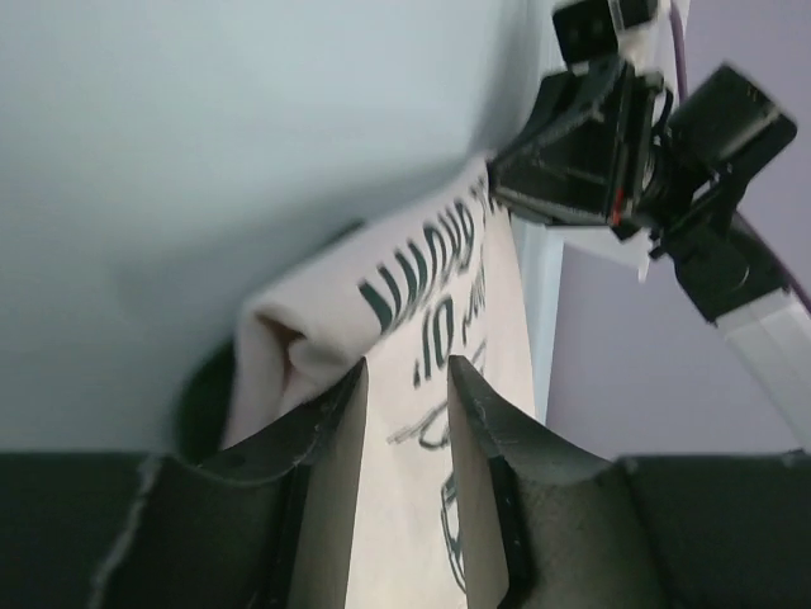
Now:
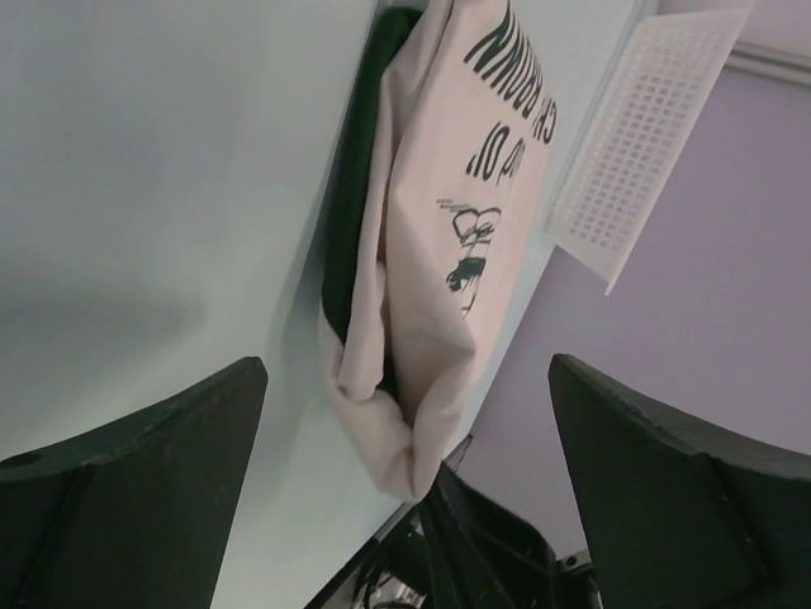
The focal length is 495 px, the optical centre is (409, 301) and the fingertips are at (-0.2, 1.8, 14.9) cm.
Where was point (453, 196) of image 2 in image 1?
[405, 422]
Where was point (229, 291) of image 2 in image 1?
out of view
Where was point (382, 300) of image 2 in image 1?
out of view
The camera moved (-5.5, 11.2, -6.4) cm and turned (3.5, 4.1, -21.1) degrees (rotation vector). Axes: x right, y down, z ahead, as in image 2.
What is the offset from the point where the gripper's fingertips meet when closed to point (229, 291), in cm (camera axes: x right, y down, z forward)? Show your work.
In image 1: out of view, so can't triangulate
Depth: about 16.0 cm
Right of the camera = (x - centre x) * depth / focal length = (229 - 409) * 16.0 / 495 = -5.8 cm
Down from the camera = (y - centre y) * depth / focal length = (291 - 301) * 16.0 / 495 = -0.3 cm
Offset = (right, down, depth) - fingertips = (-5.8, -0.3, 16.0) - (-0.2, 1.8, 14.9) = (-5.6, -2.1, 1.1) cm
Between the fingers? no
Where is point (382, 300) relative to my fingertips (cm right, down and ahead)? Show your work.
In image 1: out of view, so can't triangulate
Depth: about 20.6 cm
Right of the camera = (x - centre x) * depth / focal length = (382 - 409) * 20.6 / 495 = -1.1 cm
Down from the camera = (y - centre y) * depth / focal length = (300 - 301) * 20.6 / 495 = 0.0 cm
Offset = (right, down, depth) - fingertips = (-1.1, 0.0, 20.6) - (-0.2, 1.8, 14.9) = (-0.9, -1.8, 5.7) cm
Between the fingers? no
